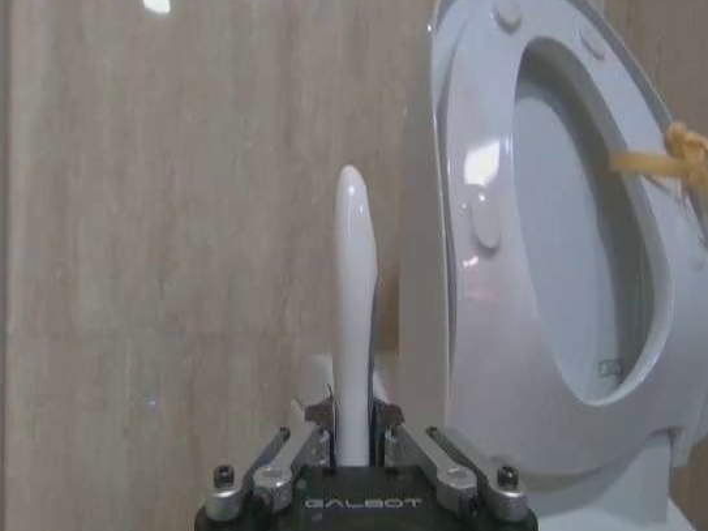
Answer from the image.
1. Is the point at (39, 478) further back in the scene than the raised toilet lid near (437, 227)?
yes
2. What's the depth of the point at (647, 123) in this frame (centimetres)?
51.6 centimetres
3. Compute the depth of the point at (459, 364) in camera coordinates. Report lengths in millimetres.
343 millimetres
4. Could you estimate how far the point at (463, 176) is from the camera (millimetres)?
374 millimetres
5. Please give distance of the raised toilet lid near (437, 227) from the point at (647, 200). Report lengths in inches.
11.4 inches
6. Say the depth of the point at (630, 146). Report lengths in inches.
19.4 inches
